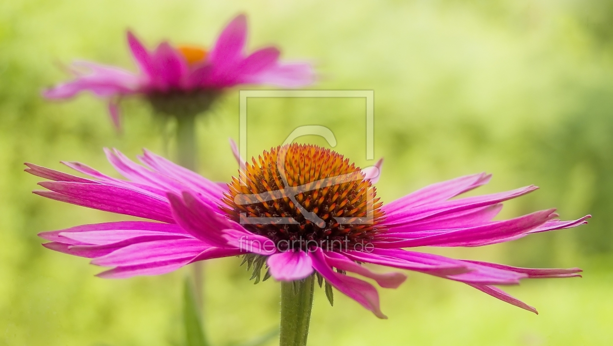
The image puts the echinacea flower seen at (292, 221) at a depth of 15.7 cm.
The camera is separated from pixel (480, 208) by 17.0 cm.
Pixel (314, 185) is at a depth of 17.0 cm.
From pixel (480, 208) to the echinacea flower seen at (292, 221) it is 4.2 cm.
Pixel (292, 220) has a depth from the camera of 15.7 cm.
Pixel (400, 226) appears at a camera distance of 17.8 cm.
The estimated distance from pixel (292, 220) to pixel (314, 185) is 1.5 cm.
